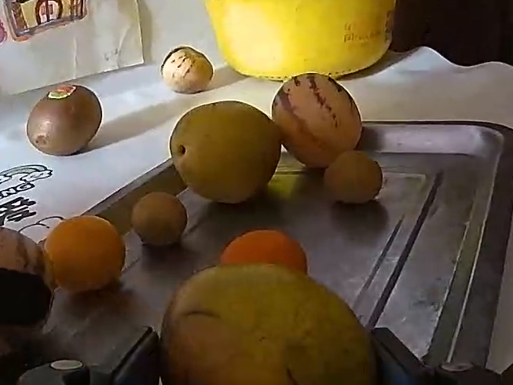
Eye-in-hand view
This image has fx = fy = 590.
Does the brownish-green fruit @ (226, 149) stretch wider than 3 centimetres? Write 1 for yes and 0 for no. 1
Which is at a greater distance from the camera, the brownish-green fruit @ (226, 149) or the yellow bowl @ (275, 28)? The yellow bowl is farther.
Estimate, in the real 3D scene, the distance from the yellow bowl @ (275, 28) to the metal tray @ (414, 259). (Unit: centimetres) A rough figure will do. I'd say 31 centimetres.
